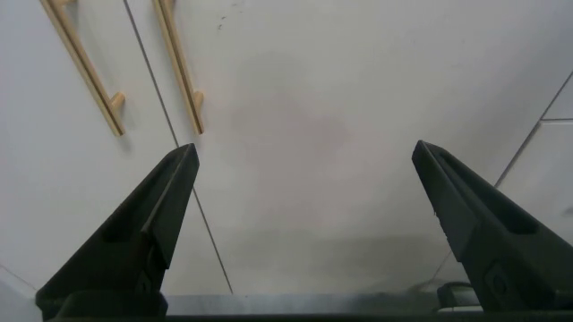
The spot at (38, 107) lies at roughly 28.0 cm from the camera.
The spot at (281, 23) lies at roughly 23.1 cm from the camera.
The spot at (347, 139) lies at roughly 31.7 cm from the camera.
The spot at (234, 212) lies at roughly 40.8 cm from the camera.
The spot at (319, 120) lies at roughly 29.8 cm from the camera.
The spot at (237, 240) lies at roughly 46.1 cm from the camera.
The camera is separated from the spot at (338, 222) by 42.8 cm.
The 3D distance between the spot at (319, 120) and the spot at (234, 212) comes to 19.0 cm.
